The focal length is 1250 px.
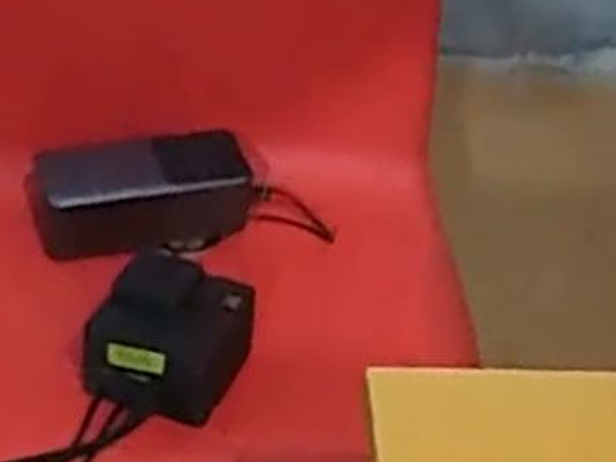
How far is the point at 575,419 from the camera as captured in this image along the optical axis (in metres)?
0.46

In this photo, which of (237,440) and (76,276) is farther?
(76,276)

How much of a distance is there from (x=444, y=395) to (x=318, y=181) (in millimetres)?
402

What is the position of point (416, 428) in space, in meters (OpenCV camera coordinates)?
(0.038, 0.069, 0.444)

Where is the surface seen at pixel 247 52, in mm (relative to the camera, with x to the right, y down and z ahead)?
(-40, -117, 816)

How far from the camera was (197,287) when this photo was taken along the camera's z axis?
27.30 inches

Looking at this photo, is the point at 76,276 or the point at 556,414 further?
the point at 76,276

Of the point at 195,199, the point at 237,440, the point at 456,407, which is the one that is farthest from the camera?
the point at 195,199

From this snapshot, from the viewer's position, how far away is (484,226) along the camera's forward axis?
51.64 inches

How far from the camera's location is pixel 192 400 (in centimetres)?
67.7

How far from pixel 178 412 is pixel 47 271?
0.15 meters

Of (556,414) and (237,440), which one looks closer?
(556,414)

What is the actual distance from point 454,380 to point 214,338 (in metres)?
0.23

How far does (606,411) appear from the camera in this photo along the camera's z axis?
458 mm

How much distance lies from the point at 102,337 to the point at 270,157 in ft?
0.75

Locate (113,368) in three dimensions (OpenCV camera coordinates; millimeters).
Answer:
(-103, 72, 672)

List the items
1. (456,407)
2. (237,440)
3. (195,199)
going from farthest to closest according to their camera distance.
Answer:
1. (195,199)
2. (237,440)
3. (456,407)

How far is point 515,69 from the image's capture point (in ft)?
4.97

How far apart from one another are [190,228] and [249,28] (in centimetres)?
13.5

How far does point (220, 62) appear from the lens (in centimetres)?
82.3

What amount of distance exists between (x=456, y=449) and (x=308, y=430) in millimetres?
260

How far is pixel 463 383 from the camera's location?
465 mm

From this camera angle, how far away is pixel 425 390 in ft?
1.51
